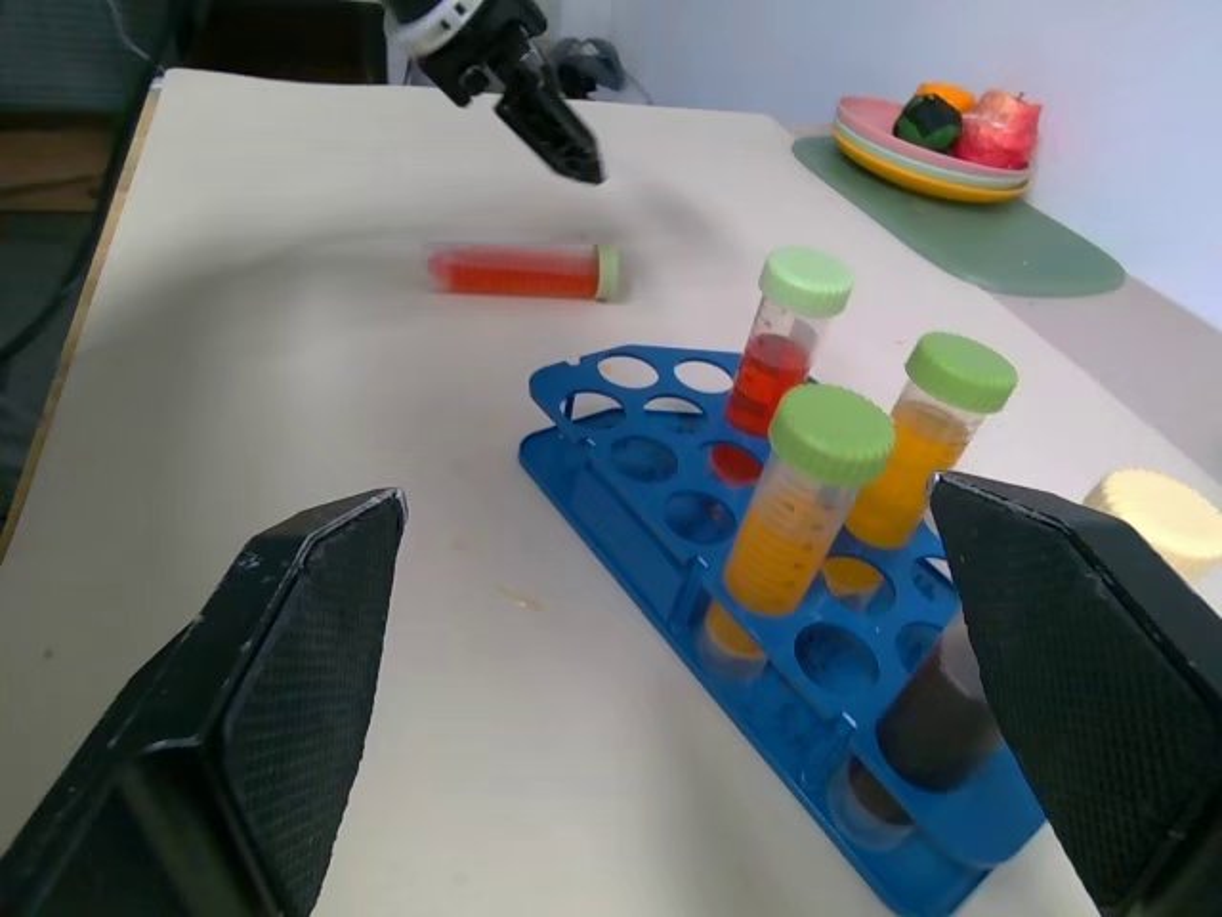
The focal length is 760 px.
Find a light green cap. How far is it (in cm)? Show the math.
Location: (829, 430)
Endpoints: (778, 412), (888, 456)
Apparent size = √((888 - 778)² + (456 - 412)²) = 118 px
True size ≈ 3.3 cm
Depth = focal length · true size / apparent size = 760 · 3.3 / 118 = 21.3 cm
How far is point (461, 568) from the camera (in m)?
0.297
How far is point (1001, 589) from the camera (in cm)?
8.5
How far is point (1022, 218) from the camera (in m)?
0.716
